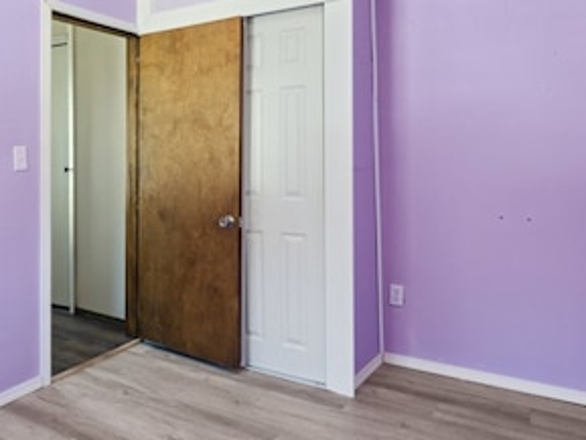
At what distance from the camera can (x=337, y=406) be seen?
284 cm

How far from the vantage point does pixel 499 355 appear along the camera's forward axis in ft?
10.6

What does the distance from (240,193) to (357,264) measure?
2.44ft

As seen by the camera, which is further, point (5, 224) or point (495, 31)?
point (495, 31)

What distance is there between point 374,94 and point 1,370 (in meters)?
2.56

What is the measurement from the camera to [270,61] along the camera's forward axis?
3121mm

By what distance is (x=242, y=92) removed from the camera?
3.08 meters

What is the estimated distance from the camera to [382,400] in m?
2.95

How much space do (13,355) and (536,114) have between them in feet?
9.64

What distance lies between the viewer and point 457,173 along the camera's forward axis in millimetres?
3257

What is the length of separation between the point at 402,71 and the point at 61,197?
2725mm

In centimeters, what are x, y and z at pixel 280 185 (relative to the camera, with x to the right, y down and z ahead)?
(-10, -20, 315)

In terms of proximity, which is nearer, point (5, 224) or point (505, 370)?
point (5, 224)

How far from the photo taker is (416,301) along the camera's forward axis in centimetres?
339

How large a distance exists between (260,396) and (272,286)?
2.07 ft

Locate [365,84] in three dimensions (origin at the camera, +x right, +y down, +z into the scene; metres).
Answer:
(0.37, -0.76, 3.18)

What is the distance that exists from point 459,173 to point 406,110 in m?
0.45

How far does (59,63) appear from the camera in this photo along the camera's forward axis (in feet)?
13.4

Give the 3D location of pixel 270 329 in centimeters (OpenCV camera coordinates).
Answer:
(-16, 64, 322)

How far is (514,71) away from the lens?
10.2 ft
